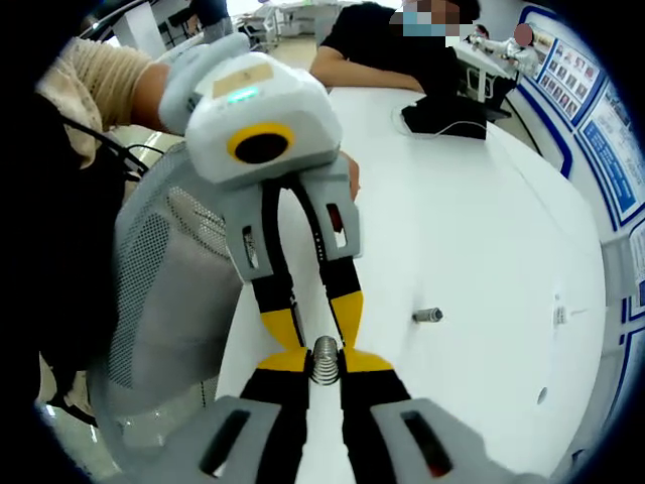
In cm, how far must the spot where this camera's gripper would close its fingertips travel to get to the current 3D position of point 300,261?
15.2

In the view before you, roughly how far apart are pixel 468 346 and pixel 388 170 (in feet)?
0.957

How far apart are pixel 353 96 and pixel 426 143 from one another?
207 mm

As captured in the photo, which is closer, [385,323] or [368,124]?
[385,323]

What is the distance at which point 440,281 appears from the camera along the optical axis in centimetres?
25.4

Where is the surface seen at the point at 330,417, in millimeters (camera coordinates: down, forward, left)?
(205, 199, -4)

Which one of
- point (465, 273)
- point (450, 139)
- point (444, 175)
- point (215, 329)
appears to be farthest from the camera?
point (450, 139)

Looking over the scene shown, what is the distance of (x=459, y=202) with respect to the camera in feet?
0.972

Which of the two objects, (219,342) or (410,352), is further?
(219,342)

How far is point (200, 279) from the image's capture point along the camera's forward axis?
0.852 feet

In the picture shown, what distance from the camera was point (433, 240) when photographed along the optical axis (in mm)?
274

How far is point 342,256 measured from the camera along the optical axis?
123 millimetres

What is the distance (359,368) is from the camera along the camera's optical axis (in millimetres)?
82

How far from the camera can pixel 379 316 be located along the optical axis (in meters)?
0.242

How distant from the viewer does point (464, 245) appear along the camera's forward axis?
10.66 inches

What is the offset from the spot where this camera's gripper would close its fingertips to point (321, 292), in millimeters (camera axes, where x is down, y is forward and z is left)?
(-9, 127, 9)

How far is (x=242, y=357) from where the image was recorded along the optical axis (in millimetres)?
224

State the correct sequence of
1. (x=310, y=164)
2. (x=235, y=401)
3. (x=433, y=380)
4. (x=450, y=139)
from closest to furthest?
(x=235, y=401) < (x=310, y=164) < (x=433, y=380) < (x=450, y=139)

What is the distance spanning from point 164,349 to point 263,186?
24.2 centimetres

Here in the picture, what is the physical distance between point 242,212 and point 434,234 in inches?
10.23

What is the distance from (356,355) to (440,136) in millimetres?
448

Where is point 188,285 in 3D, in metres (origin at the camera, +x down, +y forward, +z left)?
(0.048, 0.236, 0.182)

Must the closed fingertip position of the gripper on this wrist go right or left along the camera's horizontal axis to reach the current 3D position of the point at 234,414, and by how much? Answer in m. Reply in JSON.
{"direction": "left", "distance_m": 0.032}

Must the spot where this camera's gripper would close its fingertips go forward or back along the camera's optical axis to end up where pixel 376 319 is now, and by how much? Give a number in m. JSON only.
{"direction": "forward", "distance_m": 0.115}

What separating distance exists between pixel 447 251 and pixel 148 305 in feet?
1.273

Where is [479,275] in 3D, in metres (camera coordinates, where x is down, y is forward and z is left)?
(0.039, 0.255, -0.227)
